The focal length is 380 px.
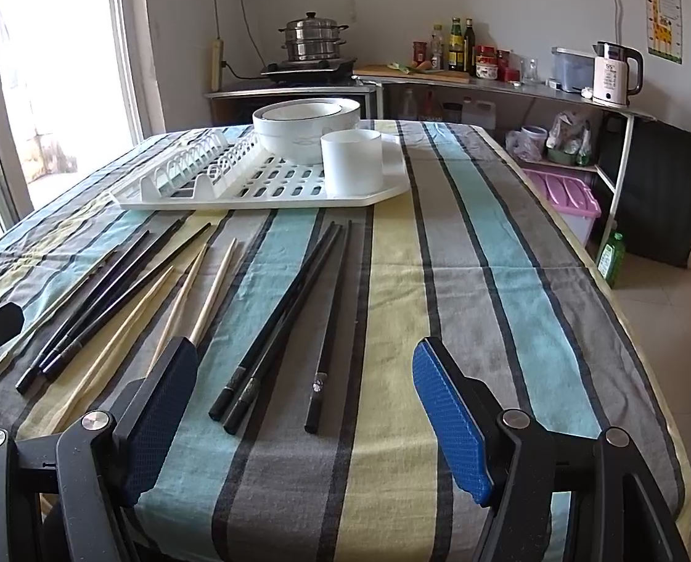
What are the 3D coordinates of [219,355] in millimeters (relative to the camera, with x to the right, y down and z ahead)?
(-82, 50, 239)

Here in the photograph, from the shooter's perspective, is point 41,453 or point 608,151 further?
point 608,151

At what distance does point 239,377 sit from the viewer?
0.219 metres

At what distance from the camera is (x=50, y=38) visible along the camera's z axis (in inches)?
72.10

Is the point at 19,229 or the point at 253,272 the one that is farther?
the point at 19,229

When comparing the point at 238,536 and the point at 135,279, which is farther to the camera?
the point at 135,279

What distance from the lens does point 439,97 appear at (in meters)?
1.518

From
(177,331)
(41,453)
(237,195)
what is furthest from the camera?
(237,195)

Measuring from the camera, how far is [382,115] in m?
1.342

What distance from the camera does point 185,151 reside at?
612 mm

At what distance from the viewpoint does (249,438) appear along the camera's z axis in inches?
7.44

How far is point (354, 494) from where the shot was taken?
6.42 inches

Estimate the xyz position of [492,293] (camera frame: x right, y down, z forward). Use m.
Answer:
(0.118, 0.011, 0.287)

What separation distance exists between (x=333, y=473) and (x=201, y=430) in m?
0.077

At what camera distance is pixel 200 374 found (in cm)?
22.4

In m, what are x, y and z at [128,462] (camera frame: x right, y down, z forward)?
(-0.043, 0.039, 0.063)

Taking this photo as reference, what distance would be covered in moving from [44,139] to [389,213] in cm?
374.8

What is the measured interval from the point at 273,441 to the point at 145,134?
1.460 metres

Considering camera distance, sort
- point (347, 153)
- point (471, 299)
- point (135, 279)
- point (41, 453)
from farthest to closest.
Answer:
point (347, 153) > point (135, 279) > point (471, 299) > point (41, 453)

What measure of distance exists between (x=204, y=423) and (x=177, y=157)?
54.0 cm

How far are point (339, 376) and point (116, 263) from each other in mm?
246

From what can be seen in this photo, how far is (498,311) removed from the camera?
10.62 inches

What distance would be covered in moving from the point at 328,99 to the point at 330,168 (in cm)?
21.8
